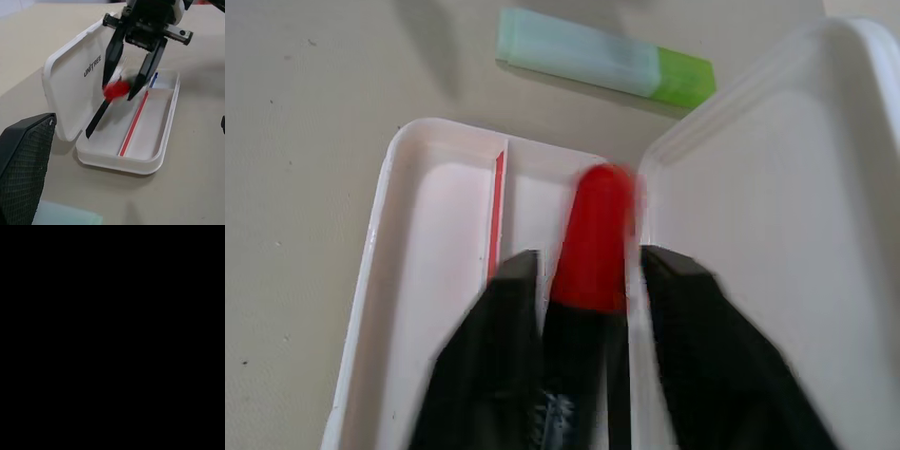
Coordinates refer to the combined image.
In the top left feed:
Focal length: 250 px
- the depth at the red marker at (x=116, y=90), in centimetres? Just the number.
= 26.1
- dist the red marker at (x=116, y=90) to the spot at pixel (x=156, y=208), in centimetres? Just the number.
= 12.6
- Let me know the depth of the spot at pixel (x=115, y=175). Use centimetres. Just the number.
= 21.7
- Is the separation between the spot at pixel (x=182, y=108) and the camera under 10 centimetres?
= nope
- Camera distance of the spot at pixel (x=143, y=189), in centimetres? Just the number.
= 20.1
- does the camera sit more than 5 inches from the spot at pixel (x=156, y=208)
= yep
